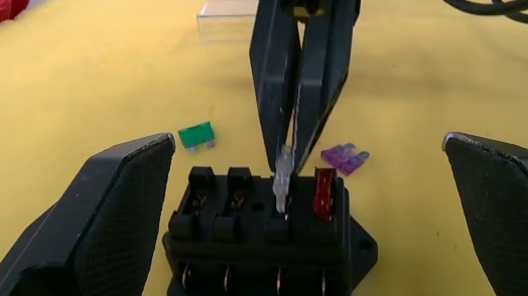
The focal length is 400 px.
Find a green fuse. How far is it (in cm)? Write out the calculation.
Position in the image: (196, 137)
Edge pixels: (181, 142), (214, 132)
Span in pixels = √((214 − 181)² + (142 − 132)²) = 34 px
Real span ≈ 1.8 cm
Distance from the camera = focal length × real span / span in pixels = 400 × 1.8 / 34 = 21.2 cm
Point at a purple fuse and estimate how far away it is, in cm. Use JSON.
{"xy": [344, 159], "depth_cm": 18.9}
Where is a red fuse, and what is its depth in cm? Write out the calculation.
Position in the image: (324, 192)
Edge pixels: (323, 220), (325, 168)
Span in pixels = √((325 − 323)² + (220 − 168)²) = 52 px
Real span ≈ 1.8 cm
Distance from the camera = focal length × real span / span in pixels = 400 × 1.8 / 52 = 13.8 cm
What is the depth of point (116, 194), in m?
0.069
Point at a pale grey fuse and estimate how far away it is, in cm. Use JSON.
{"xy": [282, 172], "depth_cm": 12.9}
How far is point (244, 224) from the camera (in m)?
0.137
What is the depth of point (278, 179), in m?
0.129
